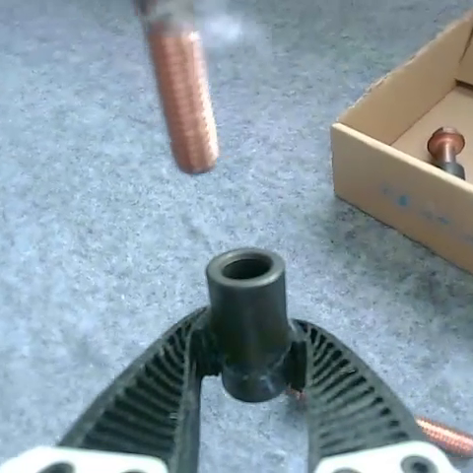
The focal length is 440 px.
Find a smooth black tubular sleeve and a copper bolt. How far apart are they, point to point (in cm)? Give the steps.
Smooth black tubular sleeve: pixel (248, 324), depth ≈ 10.2 cm
Copper bolt: pixel (174, 41), depth ≈ 7.6 cm
Gap across the image ≈ 5.4 cm
Depth gap = 10.2 - 7.6 = 2.6 cm
Straight-line distance = √(gap across the image² + depth gap²) = √(5.4² + 2.6²) = 6.0 cm
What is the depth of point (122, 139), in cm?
32.3
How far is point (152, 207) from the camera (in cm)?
27.6
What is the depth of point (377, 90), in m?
0.240
